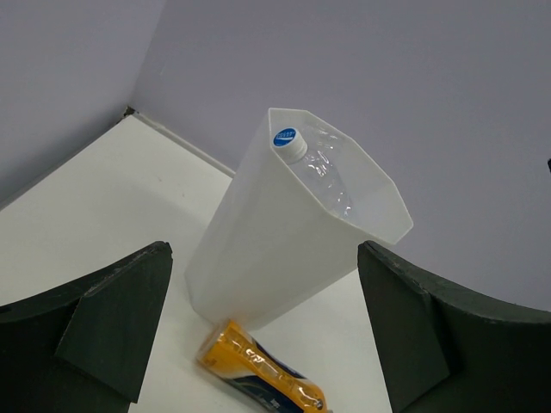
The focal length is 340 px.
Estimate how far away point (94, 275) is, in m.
0.102
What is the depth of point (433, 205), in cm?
77.2
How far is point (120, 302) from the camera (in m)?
0.102
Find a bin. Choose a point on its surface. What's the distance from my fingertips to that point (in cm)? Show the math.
Where the fingertips would meet: pixel (264, 248), depth ≈ 14.9 cm
Bin: pixel (275, 258), depth ≈ 36.8 cm
Ahead = object depth - fingertip depth = 36.8 - 14.9 = 21.9 cm
Right of the fingertips ≈ 0.4 cm
Down from the fingertips ≈ 3.5 cm
Distance = √(ahead² + right² + down²) = √(21.9² + 0.4² + 3.5²) = 22.2 cm
